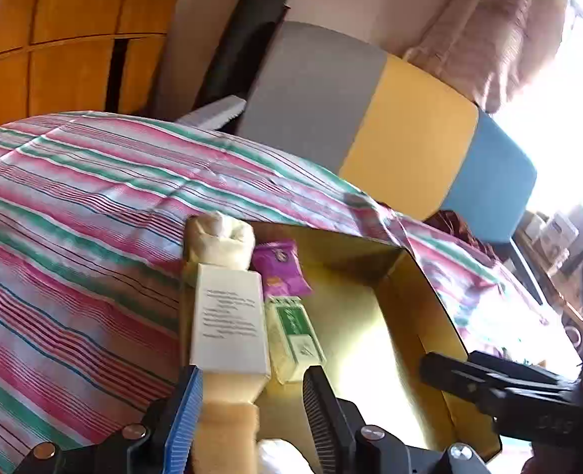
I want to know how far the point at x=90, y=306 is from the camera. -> 21.8 cm
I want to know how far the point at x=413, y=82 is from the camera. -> 90.1 cm
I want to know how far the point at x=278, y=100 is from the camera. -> 96.7 cm
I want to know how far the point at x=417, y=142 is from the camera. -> 95.6 cm
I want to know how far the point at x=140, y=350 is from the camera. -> 20.8 cm
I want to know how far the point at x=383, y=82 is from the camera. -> 91.1 cm
